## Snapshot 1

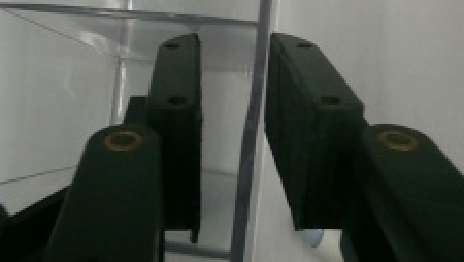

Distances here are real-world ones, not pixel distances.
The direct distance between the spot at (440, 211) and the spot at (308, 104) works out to 2.9 centimetres.
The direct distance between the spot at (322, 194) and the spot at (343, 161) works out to 0.8 centimetres.
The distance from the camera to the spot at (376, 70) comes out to 16.7 centimetres.
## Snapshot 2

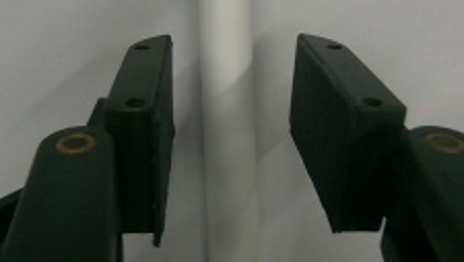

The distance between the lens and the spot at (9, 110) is 11.4 centimetres.
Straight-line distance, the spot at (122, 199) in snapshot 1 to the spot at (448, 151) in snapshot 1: 13.8 centimetres.
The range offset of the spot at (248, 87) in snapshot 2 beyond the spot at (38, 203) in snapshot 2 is 5.1 centimetres.
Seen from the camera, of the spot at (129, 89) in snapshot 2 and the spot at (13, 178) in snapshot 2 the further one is the spot at (13, 178) in snapshot 2.
